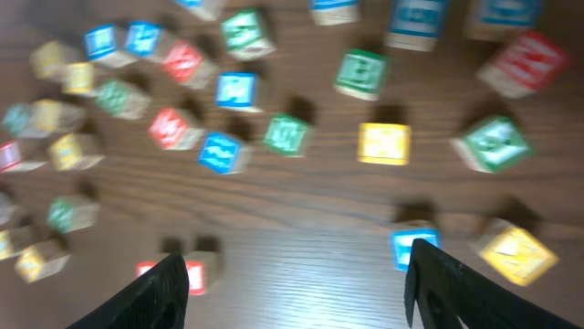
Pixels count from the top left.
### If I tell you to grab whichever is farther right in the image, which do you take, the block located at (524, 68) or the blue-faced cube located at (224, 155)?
the block

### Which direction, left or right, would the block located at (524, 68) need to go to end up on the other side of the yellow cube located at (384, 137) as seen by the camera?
left

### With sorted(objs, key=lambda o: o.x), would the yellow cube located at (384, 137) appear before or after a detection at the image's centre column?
after

